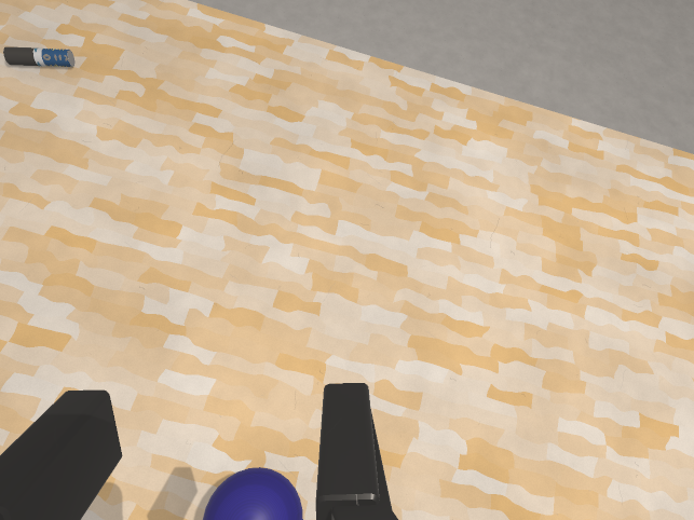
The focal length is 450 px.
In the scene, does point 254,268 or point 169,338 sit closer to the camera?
point 169,338

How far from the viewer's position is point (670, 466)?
32.5 cm

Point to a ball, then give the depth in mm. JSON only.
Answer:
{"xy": [253, 517], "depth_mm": 236}

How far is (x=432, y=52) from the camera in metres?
1.81

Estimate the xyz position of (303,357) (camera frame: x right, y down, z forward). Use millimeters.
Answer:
(-31, 71, 328)

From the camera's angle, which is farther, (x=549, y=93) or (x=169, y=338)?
(x=549, y=93)

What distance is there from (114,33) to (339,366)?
14.57 inches

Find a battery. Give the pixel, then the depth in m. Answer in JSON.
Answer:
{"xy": [39, 56], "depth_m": 0.394}

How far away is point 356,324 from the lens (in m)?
0.34

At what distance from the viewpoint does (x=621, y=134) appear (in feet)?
1.48

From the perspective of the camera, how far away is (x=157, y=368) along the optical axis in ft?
1.03

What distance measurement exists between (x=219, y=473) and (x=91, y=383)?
10.6cm

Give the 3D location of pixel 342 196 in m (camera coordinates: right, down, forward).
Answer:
(-0.004, -0.054, 0.386)

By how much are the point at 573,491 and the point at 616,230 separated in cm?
22.7

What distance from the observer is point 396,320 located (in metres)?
0.35

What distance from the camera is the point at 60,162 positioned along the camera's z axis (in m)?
0.37

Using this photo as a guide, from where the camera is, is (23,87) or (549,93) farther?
(549,93)

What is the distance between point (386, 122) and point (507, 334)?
21.9cm

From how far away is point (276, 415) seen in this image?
310 mm
